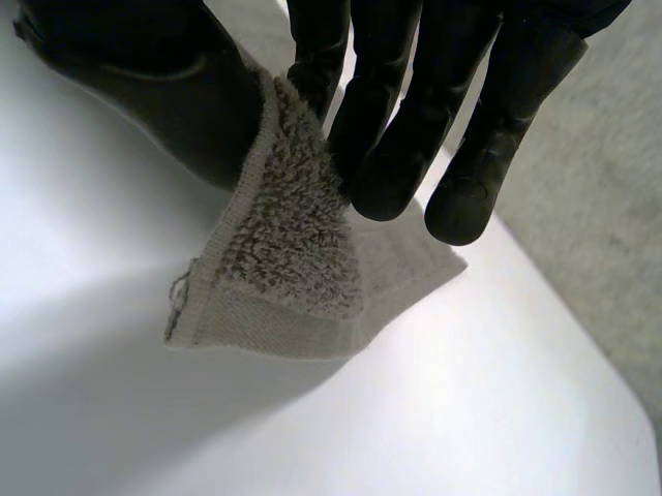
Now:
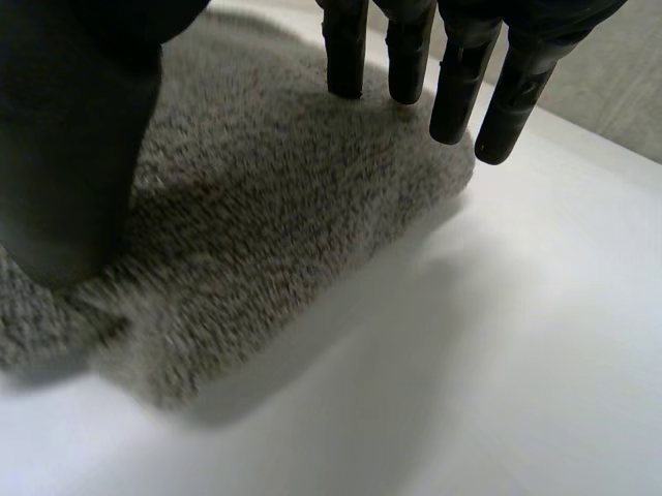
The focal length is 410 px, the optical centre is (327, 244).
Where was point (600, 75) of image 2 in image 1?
out of view
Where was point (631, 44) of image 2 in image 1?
out of view
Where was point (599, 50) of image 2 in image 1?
out of view
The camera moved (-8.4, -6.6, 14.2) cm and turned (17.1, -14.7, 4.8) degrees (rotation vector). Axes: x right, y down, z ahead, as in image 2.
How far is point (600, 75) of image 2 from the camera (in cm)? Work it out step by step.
Same point in image 1: out of view, so can't triangulate
Depth by eye ≈ 54.0 cm
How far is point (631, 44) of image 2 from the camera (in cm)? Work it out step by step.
Same point in image 1: out of view, so can't triangulate
Depth by eye ≈ 51.2 cm
